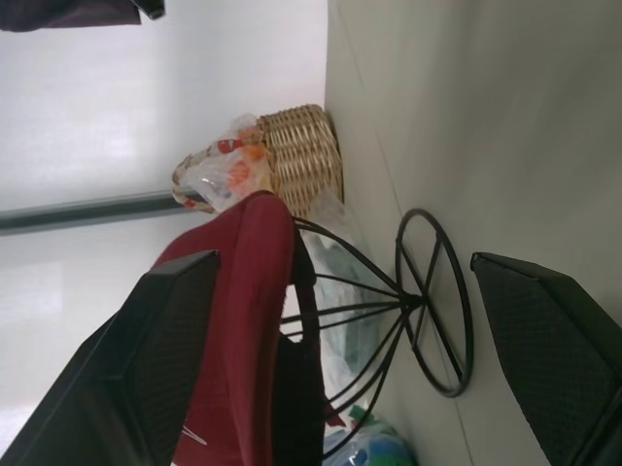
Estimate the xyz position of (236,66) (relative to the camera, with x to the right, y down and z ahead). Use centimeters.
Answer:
(-13.9, -31.5, 71.0)

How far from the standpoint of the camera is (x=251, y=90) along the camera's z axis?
729 mm

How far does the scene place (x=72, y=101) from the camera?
70.9 cm

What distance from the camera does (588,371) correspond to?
0.204ft

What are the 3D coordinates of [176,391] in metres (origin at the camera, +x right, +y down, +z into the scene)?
(-0.026, 0.030, 0.072)

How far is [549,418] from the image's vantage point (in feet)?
0.236

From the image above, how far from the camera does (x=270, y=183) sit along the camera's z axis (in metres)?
0.560

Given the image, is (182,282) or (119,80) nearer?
(182,282)

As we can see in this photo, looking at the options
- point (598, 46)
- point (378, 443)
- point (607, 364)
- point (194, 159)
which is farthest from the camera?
point (194, 159)

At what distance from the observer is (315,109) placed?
1.911 ft

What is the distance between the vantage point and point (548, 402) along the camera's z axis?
72 mm

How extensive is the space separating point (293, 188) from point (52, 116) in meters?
0.512

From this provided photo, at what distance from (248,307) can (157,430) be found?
6.5 cm

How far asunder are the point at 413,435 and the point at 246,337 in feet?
0.995

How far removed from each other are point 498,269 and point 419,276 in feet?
0.664

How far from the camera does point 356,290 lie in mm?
413

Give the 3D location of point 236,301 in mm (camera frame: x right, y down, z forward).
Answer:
(-28, 25, 142)

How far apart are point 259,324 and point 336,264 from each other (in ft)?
1.121

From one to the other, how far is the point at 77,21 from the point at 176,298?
16.9 centimetres

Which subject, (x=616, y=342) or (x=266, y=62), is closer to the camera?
(x=616, y=342)

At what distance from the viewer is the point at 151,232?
0.770m

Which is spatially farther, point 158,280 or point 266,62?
point 266,62

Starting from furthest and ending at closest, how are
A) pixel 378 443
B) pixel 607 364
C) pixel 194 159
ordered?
pixel 194 159 > pixel 378 443 > pixel 607 364
